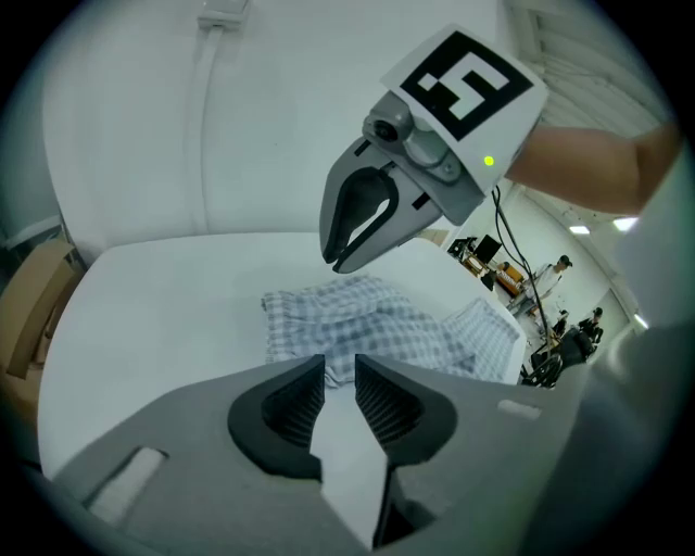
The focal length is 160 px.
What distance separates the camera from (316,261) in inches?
14.04

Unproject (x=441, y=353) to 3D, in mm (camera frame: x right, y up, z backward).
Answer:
(176, -142, -258)

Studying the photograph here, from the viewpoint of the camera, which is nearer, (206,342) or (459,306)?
(206,342)

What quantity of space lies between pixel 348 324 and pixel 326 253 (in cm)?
13.2

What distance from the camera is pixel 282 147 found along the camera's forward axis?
0.319 metres

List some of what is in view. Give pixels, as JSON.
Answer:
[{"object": "pants", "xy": [370, 326]}]

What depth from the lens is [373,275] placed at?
1.242 feet

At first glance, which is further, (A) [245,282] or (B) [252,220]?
(B) [252,220]

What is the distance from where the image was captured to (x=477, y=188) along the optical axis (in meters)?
0.078

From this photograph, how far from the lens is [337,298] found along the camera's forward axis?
29.2cm

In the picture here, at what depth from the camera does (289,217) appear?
46.2 cm

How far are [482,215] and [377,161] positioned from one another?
3658mm

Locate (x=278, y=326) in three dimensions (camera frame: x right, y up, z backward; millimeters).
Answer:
(-93, -71, -217)

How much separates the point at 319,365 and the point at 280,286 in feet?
0.677

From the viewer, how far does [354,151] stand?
4.68 inches

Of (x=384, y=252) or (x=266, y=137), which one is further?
(x=266, y=137)

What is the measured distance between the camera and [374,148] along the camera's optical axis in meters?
0.110

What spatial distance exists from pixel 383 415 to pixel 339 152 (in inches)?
21.25
